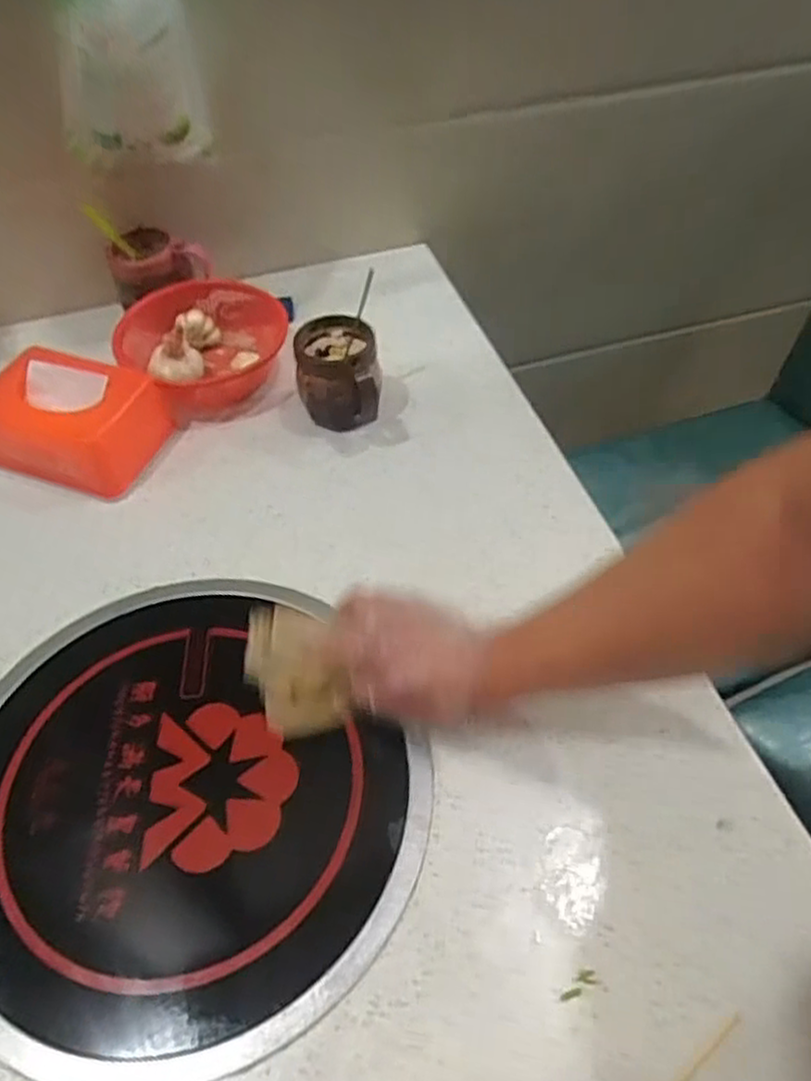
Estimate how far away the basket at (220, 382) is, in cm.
81.3
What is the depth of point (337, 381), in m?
0.709
